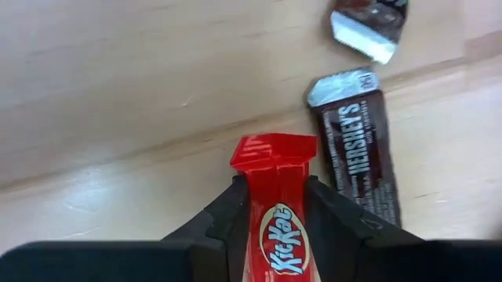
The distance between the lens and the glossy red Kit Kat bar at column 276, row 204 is 10cm.
